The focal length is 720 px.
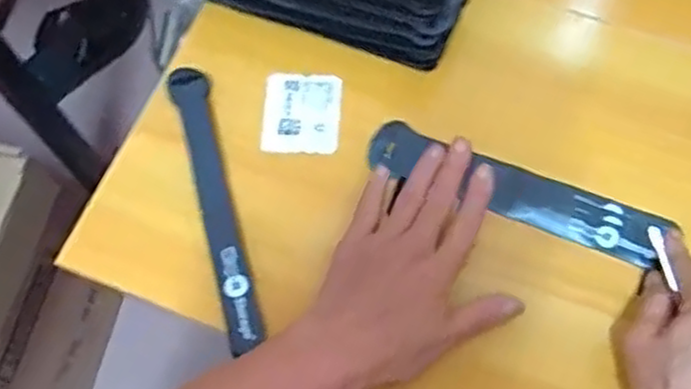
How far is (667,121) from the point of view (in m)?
0.514

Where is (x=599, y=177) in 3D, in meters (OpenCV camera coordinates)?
(0.182, -0.012, 0.518)

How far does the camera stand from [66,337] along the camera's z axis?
0.831 m

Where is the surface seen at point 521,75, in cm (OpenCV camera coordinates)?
(13.0, -8.8, 53.5)

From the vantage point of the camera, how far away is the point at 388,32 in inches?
18.71

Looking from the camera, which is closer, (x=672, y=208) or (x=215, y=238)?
(x=215, y=238)

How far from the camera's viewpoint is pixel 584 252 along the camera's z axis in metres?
0.442

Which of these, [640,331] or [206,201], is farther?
[206,201]

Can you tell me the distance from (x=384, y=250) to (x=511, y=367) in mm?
109

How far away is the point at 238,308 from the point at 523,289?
17.3 cm

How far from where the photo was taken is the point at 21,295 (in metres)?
0.679

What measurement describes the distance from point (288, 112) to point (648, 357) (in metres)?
0.268

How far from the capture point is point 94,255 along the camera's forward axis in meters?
0.468

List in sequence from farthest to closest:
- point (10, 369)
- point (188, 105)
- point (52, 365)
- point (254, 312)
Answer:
point (52, 365) > point (10, 369) > point (188, 105) > point (254, 312)

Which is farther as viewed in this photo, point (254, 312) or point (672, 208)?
point (672, 208)

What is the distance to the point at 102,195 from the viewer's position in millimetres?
471

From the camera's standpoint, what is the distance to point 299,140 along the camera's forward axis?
48.4 cm

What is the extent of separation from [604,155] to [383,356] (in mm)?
251

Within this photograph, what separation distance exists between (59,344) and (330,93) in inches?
19.87

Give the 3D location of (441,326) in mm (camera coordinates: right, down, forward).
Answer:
(53, 73, 398)

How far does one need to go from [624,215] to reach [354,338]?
0.650ft

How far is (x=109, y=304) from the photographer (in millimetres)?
928

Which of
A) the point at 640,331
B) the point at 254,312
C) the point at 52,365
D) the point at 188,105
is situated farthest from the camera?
the point at 52,365
